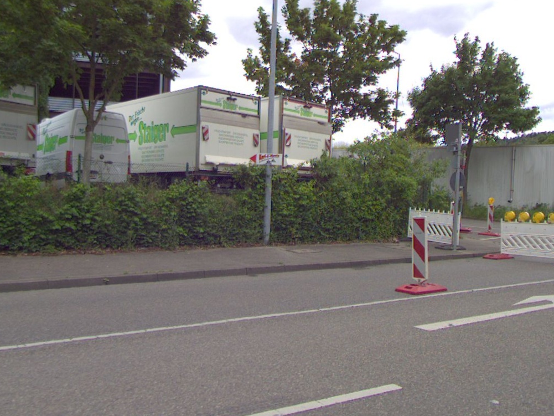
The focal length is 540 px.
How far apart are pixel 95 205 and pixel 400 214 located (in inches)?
430

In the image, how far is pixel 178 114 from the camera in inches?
665

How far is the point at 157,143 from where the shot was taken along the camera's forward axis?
17.8m

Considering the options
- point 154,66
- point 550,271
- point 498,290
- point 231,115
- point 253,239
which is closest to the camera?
point 498,290

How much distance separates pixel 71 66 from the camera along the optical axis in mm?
13170

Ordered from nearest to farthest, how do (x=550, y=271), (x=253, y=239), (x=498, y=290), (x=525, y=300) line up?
(x=525, y=300), (x=498, y=290), (x=550, y=271), (x=253, y=239)

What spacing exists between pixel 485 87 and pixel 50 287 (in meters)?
32.3

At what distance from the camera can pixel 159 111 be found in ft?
57.8

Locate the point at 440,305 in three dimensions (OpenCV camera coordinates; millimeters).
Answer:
(2236, 1288, 7740)

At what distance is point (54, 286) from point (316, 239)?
8.88 meters

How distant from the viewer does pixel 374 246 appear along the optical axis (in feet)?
49.5

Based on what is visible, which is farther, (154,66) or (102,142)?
(102,142)

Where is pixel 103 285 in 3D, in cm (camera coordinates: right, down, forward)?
(-270, 116, 831)

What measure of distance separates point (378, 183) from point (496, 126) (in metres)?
20.3

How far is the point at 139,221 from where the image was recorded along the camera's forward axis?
42.6 feet

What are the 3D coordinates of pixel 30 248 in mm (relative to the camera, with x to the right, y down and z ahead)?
(-5181, 833, 11063)

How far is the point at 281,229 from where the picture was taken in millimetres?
15738

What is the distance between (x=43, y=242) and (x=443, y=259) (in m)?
9.45

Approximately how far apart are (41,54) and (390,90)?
45.7ft

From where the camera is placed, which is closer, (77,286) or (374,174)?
(77,286)

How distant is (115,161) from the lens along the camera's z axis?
1577 centimetres

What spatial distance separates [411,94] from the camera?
38195mm
